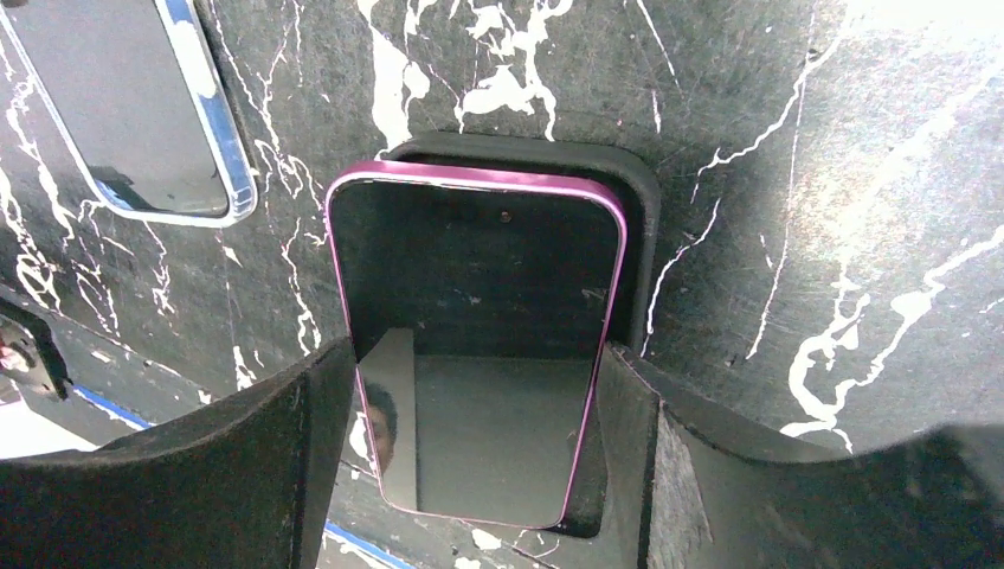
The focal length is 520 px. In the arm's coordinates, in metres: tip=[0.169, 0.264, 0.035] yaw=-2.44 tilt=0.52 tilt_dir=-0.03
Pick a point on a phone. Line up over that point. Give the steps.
Phone: pixel (478, 251)
Going straight down, the gripper lands at: (475, 350)
Offset right in the image ~ 0.004 m
Offset up in the image ~ 0.034 m
Image right, in the arm's axes = (cos(yaw), sin(yaw)) = (cos(-2.44), sin(-2.44)) = (-0.764, -0.645)
Image up, in the arm's axes = (-sin(yaw), cos(yaw)) = (0.645, -0.764)
Move = offset right * image right + offset up * image up = 0.004 * (-0.764, -0.645) + 0.034 * (0.645, -0.764) = (0.019, -0.029) m
Target = tip + move = (0.169, 0.264) + (0.019, -0.029) = (0.188, 0.235) m
Distance to move = sqrt(0.019**2 + (-0.029)**2) = 0.035 m
Already lined up (within 0.02 m)? 0.035 >= 0.02, so no
